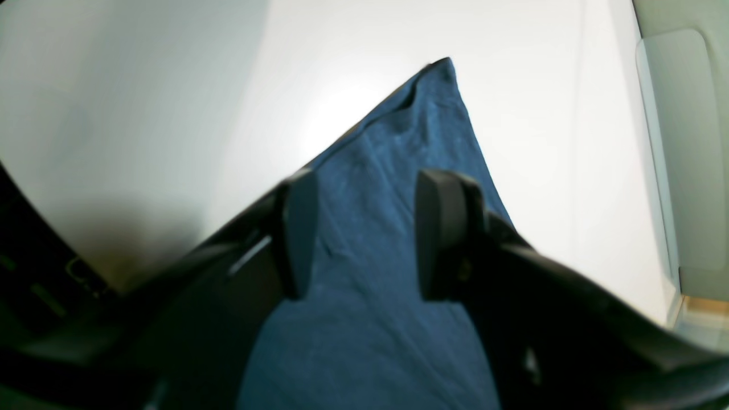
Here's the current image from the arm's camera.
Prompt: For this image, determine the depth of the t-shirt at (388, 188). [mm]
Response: About 241 mm.

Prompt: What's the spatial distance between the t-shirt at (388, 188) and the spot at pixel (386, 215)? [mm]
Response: The distance is about 21 mm.

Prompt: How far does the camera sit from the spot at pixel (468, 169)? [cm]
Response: Around 29.4 cm.

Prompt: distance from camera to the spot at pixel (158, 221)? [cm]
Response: I'd say 15.9 cm.

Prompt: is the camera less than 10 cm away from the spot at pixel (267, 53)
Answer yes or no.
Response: no

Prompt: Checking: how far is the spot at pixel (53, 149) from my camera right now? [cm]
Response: Depth: 13.7 cm.

